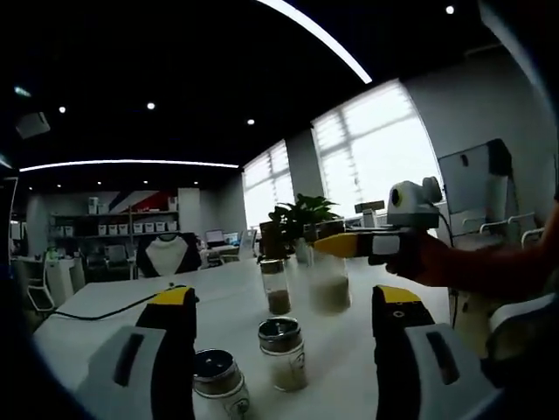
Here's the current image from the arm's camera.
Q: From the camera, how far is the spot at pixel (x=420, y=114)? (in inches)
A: 64.0 inches
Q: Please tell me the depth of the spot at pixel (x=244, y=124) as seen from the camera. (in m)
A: 3.178 metres
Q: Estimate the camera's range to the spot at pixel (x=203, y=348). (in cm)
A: 20.4 centimetres
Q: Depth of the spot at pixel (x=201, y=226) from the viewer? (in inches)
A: 192.6 inches
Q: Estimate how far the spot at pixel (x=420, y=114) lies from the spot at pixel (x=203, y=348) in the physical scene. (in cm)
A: 272.0 centimetres
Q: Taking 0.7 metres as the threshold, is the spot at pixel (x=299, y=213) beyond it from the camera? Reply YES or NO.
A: YES
